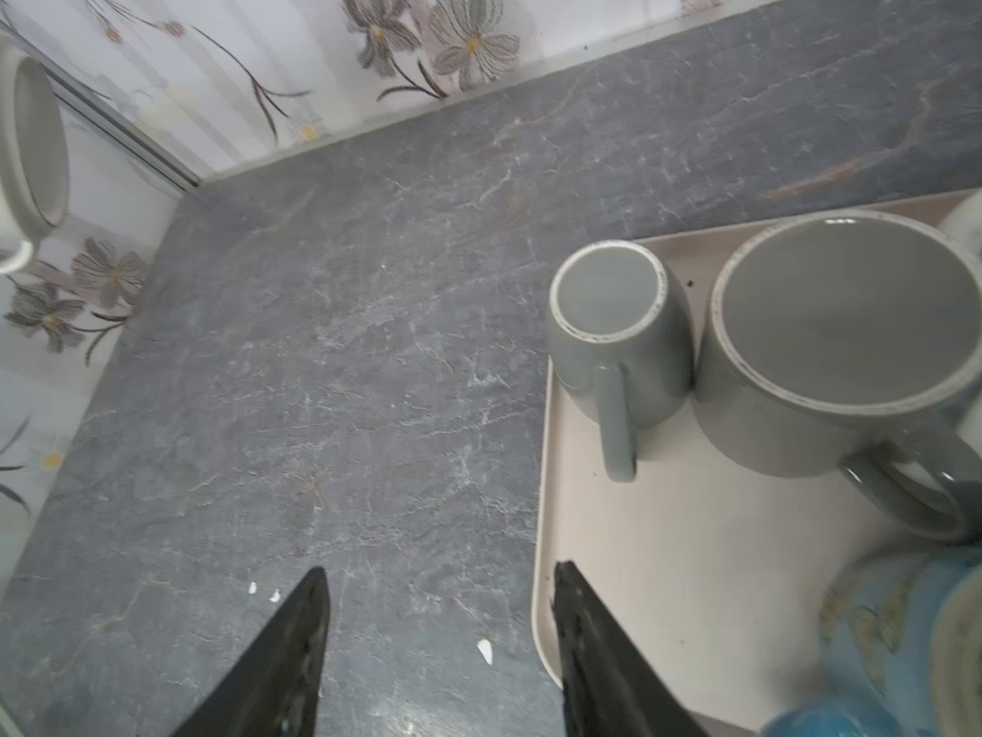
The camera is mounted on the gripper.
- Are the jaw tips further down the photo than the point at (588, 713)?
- No.
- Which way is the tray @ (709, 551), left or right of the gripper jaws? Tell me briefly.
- Should be right.
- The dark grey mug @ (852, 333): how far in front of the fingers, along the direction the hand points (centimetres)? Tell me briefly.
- The dark grey mug @ (852, 333): 7 centimeters.
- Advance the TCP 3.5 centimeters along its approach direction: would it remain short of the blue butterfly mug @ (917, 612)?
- No.
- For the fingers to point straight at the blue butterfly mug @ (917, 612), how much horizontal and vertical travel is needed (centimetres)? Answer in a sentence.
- Move 14 centimeters right and 3 centimeters down to align with the blue butterfly mug @ (917, 612).
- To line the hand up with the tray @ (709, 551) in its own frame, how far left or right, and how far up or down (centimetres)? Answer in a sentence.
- The sideways and vertical offset from the gripper's axis to the tray @ (709, 551) is 15 centimeters right and 11 centimeters down.
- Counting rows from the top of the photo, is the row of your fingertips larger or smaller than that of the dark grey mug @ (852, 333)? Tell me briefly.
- The row number is larger for the fingertips.
